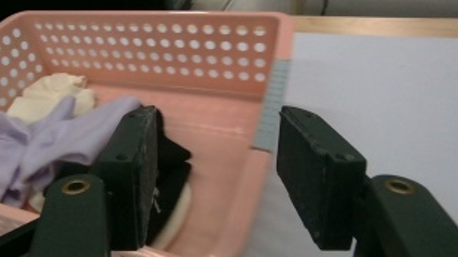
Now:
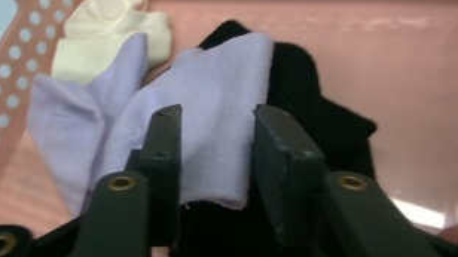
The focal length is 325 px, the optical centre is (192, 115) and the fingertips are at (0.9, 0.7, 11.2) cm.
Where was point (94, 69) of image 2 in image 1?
[35, 117]
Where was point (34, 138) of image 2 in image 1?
out of view
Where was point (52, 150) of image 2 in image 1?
out of view
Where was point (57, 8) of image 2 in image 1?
[21, 78]
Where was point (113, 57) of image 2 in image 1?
[50, 110]
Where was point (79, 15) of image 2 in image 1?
[36, 86]
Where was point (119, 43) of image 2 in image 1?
[57, 102]
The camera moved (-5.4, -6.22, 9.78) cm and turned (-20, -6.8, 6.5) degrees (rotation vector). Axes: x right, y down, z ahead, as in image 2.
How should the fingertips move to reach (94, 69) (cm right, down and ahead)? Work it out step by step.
In image 1: (35, 117)
Lens distortion: small
With the camera's turn undone = (35, 117) rotated by (20, 6.8, -6.5) degrees = (69, 18)
Disparity in y = 18 - 69 = -51 px
Pixels from centre = 18 - 115 = -97 px
Depth = (focal length * move down - pixels from centre * move ahead) / disparity = (325 * (-6.22) - (-97) * 9.78) / (-51) = (-2021.5 - (-948.66)) / (-51) = -1072.84 / (-51) = 21.0 cm
Right of the camera = (x - centre x) * depth / focal length = (94 - 192) * 21.0 / 325 = -6.3 cm
Down from the camera = (y - centre y) * depth / focal length = (69 - 115) * 21.0 / 325 = -3.0 cm
Offset = (right, down, depth) - fingertips = (-6.3, -3.0, 21.0) - (0.9, 0.7, 11.2) = (-7.2, -3.7, 9.8) cm
Between the fingers? no
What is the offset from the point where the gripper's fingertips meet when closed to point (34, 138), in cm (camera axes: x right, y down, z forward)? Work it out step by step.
In image 1: out of view, so can't triangulate
Depth by eye ≈ 20.5 cm
Right of the camera = (x - centre x) * depth / focal length = (34 - 192) * 20.5 / 325 = -10.0 cm
Down from the camera = (y - centre y) * depth / focal length = (138 - 115) * 20.5 / 325 = 1.5 cm
Offset = (right, down, depth) - fingertips = (-10.0, 1.5, 20.5) - (0.9, 0.7, 11.2) = (-10.9, 0.8, 9.3) cm
Between the fingers? no
